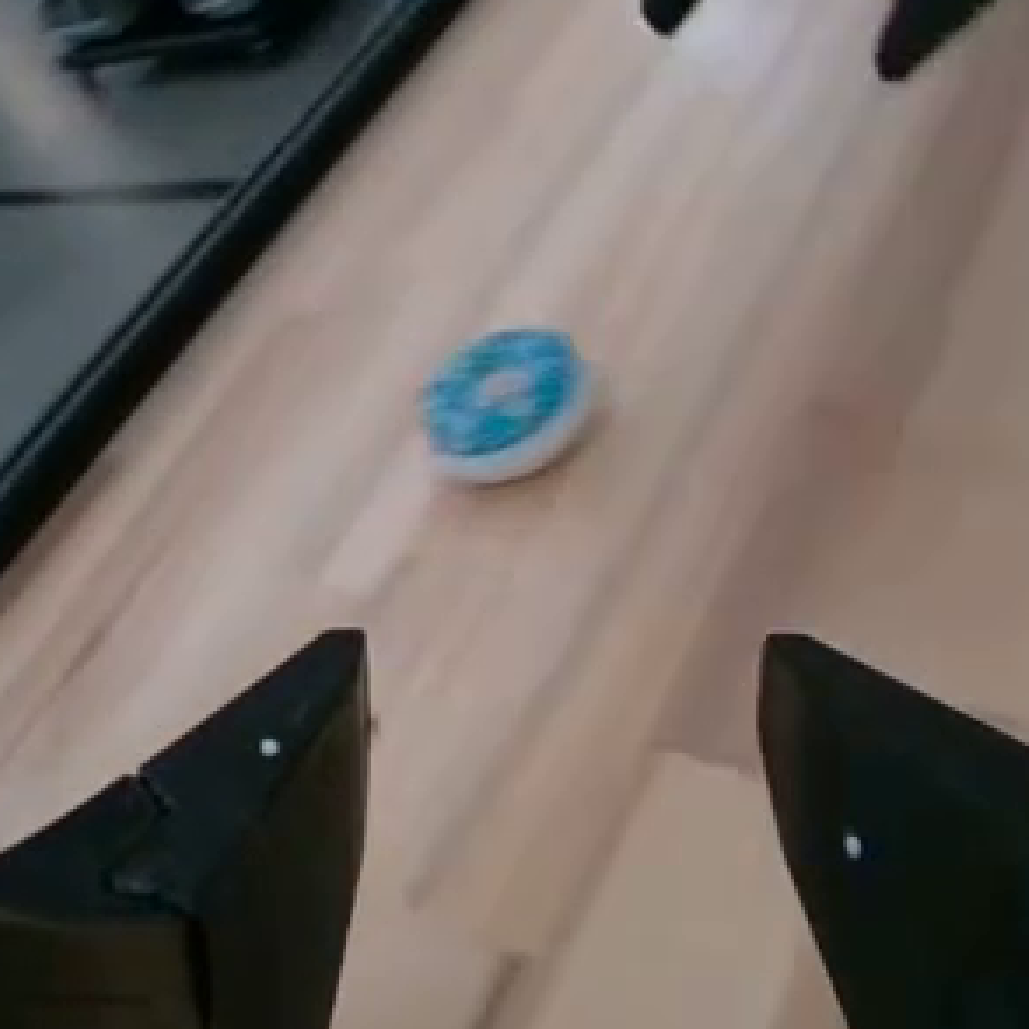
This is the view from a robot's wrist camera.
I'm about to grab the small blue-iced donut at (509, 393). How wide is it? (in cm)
4.6 cm
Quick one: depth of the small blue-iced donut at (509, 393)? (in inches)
12.0 in
